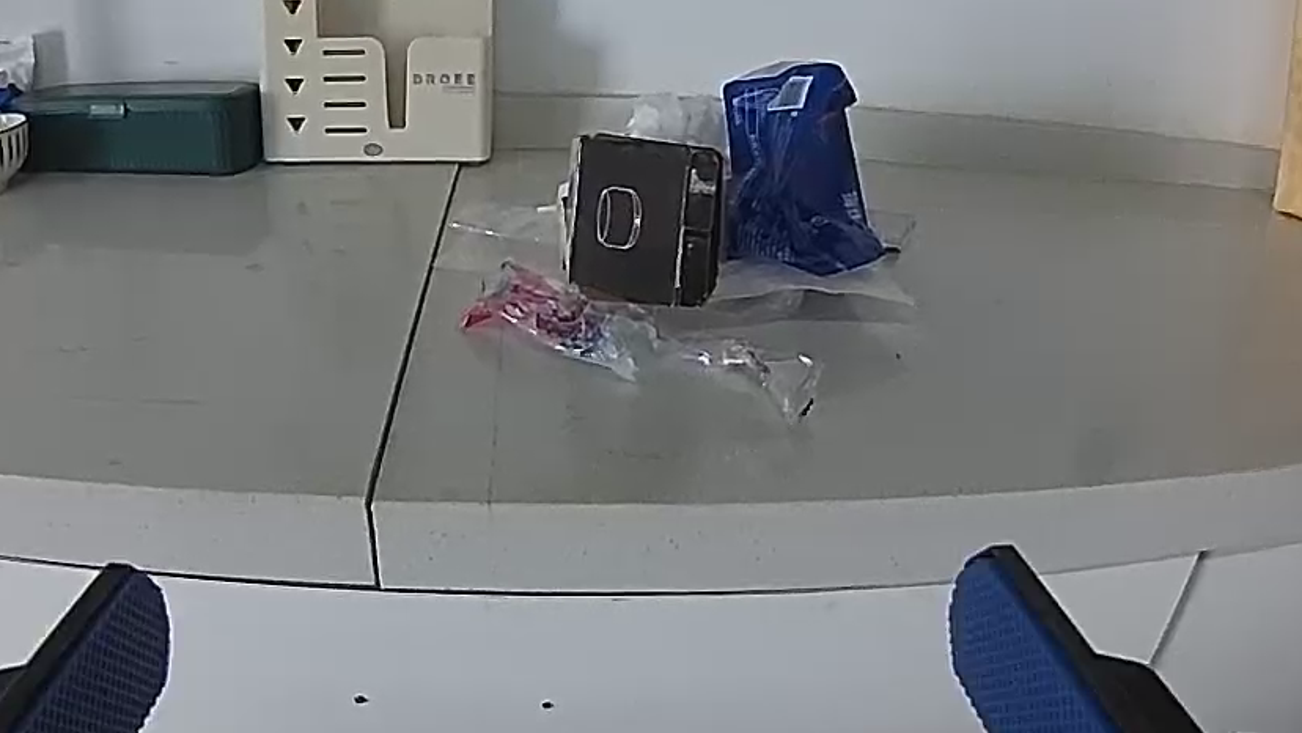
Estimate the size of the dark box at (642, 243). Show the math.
Actual size ≈ 8.2 cm
Endpoints: (636, 302), (653, 139)
Size in pixels = √((653 - 636)² + (302 - 139)²) = 164 px
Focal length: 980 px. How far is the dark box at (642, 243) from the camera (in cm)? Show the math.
Depth = focal length × actual size / size in pixels = 980 × 8.2 / 164 = 49.0 cm
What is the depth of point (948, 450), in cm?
43.7
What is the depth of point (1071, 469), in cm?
42.0
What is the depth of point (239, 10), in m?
0.890
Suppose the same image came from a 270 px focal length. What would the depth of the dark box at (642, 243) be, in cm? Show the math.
Depth = focal length × actual size / size in pixels = 270 × 8.2 / 164 = 13.5 cm
